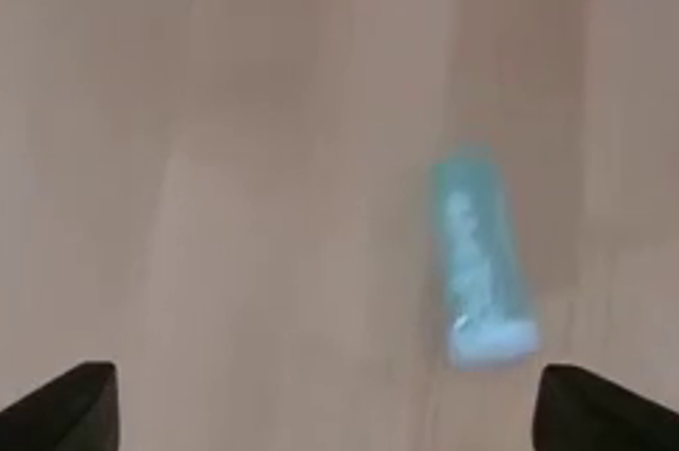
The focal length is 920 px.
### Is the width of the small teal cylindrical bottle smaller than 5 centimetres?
yes

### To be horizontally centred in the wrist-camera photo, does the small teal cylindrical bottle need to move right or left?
left

